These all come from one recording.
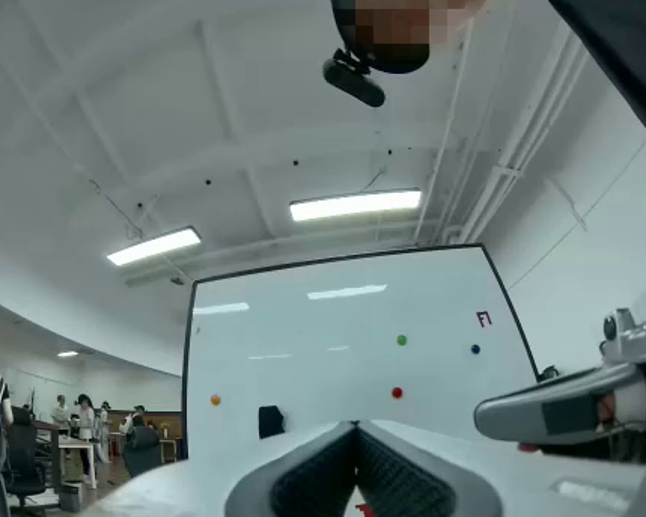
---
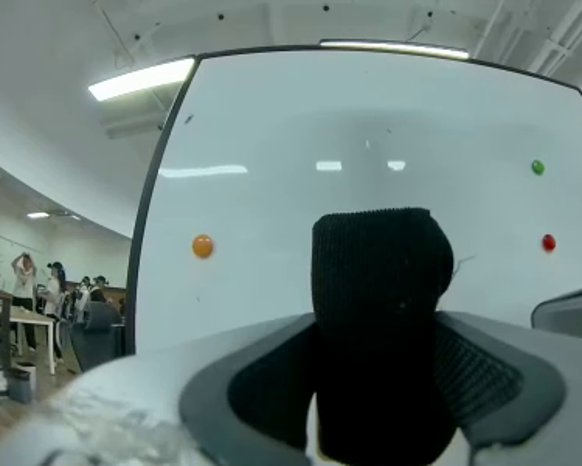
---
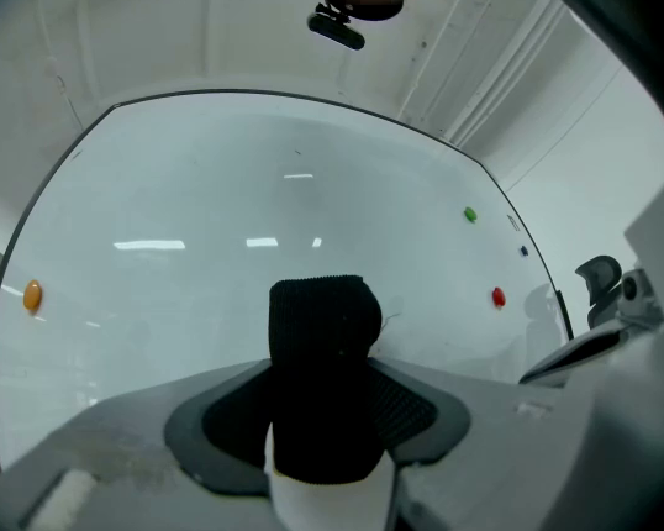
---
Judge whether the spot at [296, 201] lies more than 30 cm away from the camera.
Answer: Nope.
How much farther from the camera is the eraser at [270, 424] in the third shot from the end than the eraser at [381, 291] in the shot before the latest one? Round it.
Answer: 42 cm.
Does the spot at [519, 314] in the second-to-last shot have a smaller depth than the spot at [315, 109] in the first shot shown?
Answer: Yep.
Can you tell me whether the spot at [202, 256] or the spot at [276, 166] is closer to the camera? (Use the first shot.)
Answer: The spot at [276, 166].
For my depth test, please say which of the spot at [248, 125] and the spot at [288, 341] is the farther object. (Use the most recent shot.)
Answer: The spot at [248, 125].
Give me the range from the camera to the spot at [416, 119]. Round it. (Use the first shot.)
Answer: 211 cm.
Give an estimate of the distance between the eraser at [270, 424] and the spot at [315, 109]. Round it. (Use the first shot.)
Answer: 245 cm.
